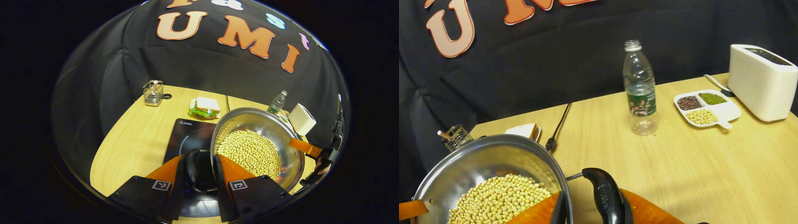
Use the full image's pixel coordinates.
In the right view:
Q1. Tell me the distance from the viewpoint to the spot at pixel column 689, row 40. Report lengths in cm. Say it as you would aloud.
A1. fifty-five centimetres

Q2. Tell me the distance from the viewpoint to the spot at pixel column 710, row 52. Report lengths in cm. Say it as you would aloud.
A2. fifty-seven centimetres

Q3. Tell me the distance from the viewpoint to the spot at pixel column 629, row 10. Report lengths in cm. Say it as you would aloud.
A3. forty-nine centimetres

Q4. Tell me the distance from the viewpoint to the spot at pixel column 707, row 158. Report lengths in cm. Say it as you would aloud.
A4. twenty-eight centimetres

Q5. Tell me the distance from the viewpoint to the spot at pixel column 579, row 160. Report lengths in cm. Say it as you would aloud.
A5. thirty-six centimetres

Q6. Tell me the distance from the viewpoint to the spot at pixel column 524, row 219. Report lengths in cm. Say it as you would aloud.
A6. eight centimetres

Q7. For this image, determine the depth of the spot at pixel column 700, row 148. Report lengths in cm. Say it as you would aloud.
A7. thirty centimetres

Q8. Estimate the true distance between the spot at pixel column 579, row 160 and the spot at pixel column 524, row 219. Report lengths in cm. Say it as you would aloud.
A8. twenty-eight centimetres

